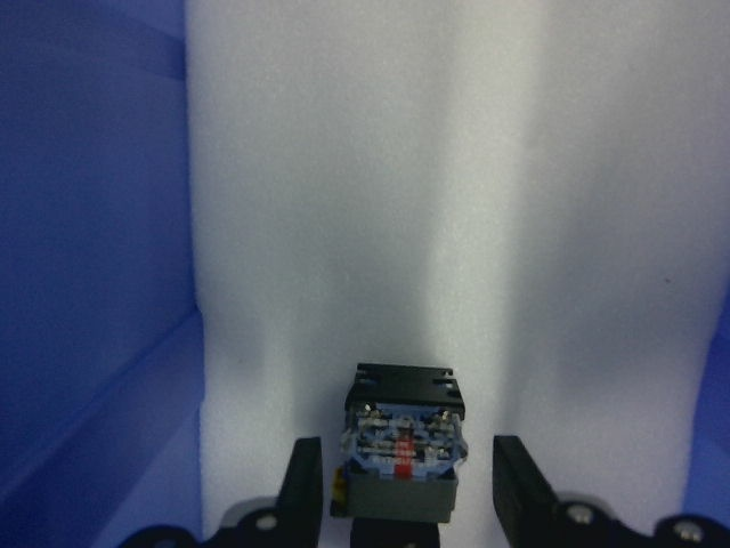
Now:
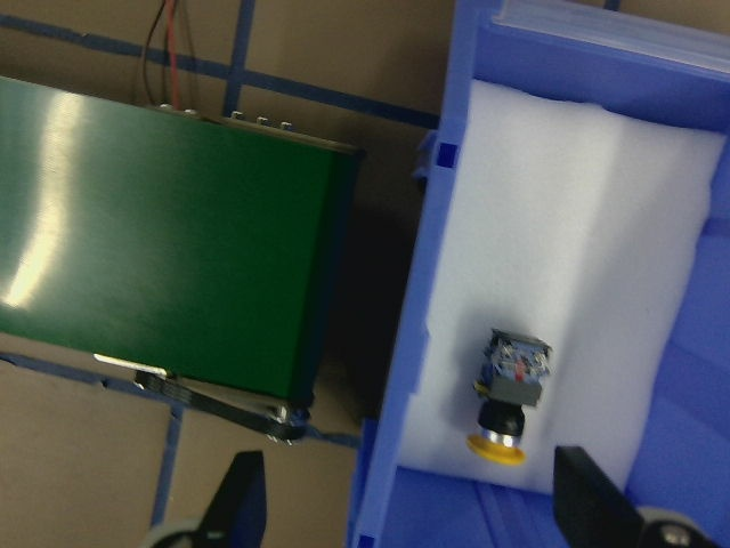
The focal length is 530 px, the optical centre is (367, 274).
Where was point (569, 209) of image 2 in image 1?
[473, 96]
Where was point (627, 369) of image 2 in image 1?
[639, 401]
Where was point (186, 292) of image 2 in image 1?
out of view
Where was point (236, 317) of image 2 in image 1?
out of view
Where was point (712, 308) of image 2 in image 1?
out of view
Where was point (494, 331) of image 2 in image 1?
[360, 371]
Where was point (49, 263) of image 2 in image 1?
out of view
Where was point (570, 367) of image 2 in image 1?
[525, 411]
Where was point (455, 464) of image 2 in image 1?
out of view
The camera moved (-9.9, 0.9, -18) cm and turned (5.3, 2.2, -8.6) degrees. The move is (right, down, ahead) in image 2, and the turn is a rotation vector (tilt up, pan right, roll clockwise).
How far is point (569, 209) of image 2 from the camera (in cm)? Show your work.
In image 1: (473, 96)
Lens distortion: small
Corrected for the turn = (473, 96) rotated by (-5.3, -2.2, 8.6) degrees = (471, 166)
Parallax in x = 471 - 569 = -98 px
Pixels from centre = 471 - 367 = 104 px
Depth = (focal length * move right - pixels from centre * move ahead) / parallax = (530 * (-9.9) - 104 * (-18)) / (-98) = (-5247 - (-1872)) / (-98) = -3375 / (-98) = 34.4 cm
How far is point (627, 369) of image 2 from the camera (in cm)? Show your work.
In image 1: (639, 401)
Lens distortion: small
Corrected for the turn = (639, 401) rotated by (-5.3, -2.2, 8.6) degrees = (596, 490)
Parallax in y = 490 - 369 = 121 px
Pixels from centre = 490 - 274 = 216 px
Depth = (focal length * move down - pixels from centre * move ahead) / parallax = (530 * 0.9 - 216 * (-18)) / 121 = (477 - (-3888)) / 121 = 4365 / 121 = 36.1 cm
